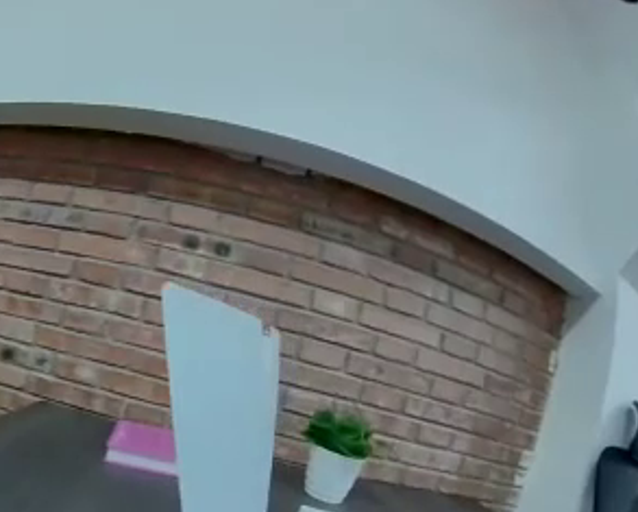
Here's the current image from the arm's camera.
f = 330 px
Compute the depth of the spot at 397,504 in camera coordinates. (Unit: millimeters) ~599 mm
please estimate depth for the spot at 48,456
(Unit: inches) ~11.4 in
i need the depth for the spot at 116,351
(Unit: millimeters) ~594 mm
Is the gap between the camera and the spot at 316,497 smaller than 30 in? yes
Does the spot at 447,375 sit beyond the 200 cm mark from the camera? no
